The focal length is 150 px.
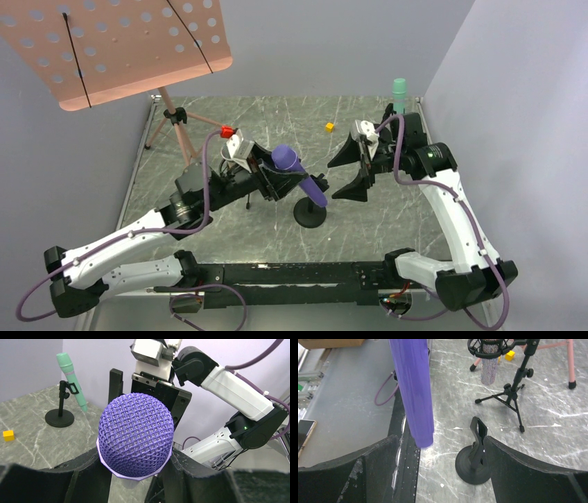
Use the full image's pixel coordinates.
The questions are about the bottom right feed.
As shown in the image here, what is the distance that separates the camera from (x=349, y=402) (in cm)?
59.1

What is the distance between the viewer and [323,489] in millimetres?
61

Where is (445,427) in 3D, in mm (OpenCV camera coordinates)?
(-2, 24, 492)

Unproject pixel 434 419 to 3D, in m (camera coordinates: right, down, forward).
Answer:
(-0.037, -0.004, 0.512)

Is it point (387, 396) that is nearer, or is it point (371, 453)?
point (371, 453)

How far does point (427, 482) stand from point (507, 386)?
36.8cm

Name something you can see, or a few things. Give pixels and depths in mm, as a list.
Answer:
- tripod stand (511, 392): 419 mm
- glittery grey microphone (489, 366): 347 mm

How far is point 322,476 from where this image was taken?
6.1 cm

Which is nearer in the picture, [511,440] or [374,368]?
[511,440]

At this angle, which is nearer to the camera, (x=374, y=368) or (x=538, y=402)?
(x=538, y=402)

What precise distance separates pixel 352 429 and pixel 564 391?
75.1 centimetres

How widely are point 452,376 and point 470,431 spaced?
238mm

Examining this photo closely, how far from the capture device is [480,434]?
0.718 ft

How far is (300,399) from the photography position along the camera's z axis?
0.620m

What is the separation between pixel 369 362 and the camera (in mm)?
682

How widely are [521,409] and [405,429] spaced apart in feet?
1.280

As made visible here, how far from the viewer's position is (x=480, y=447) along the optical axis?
223 millimetres

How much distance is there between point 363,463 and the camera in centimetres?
8.9
